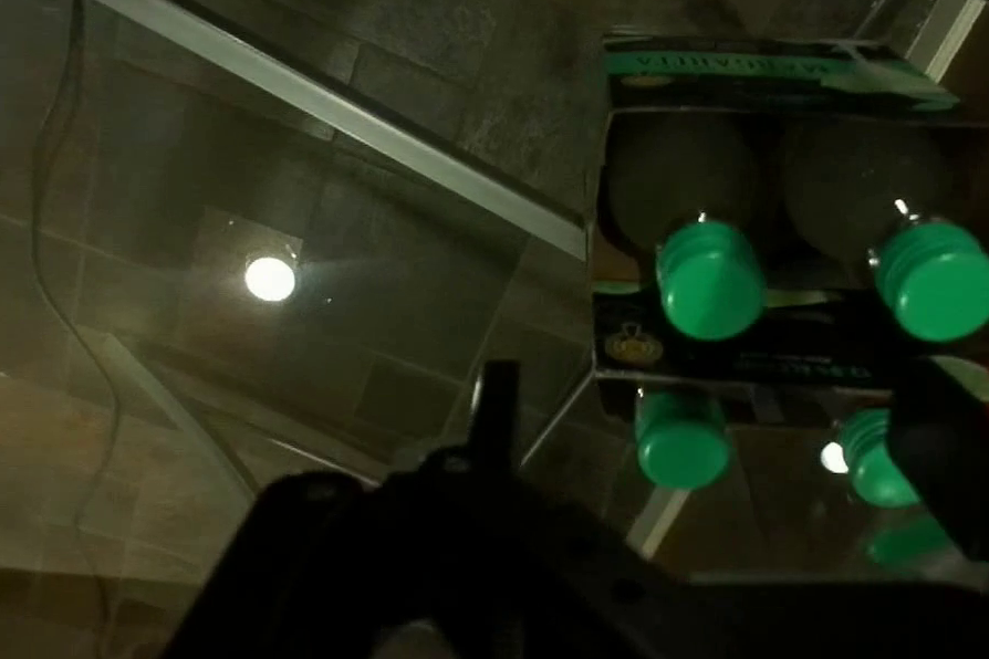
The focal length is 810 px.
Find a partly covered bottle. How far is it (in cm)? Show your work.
Pixel: (680, 426)
Opposite edges: (679, 488), (686, 390)
Span in the image = sqrt((686 - 679)^2 + (488 - 390)^2) = 98 px
Real span ≈ 2.7 cm
Distance = focal length * real span / span in the image = 810 * 2.7 / 98 = 22.3 cm
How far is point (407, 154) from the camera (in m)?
0.37
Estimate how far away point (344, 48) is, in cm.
109.2
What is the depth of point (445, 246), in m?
0.40
